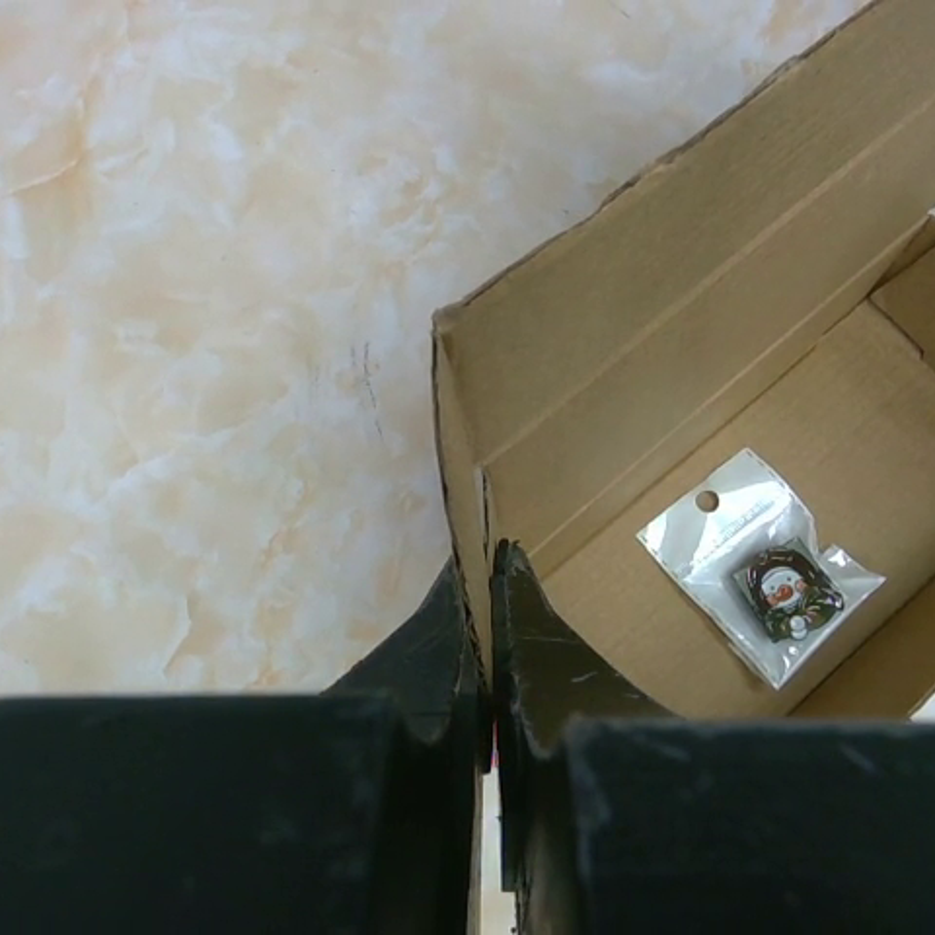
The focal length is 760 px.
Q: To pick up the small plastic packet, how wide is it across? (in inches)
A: 2.6
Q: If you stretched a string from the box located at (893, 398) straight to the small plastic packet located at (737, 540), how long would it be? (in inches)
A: 3.1
